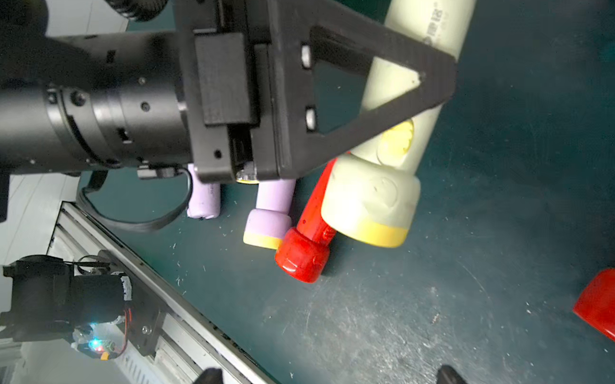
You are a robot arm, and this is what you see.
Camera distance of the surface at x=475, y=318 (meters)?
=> 0.231m
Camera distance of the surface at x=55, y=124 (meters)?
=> 0.132m
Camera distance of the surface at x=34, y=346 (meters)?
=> 0.634m
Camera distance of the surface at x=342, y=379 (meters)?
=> 0.280m
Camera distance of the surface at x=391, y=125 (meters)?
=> 0.121m
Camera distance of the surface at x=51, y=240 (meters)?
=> 0.674m
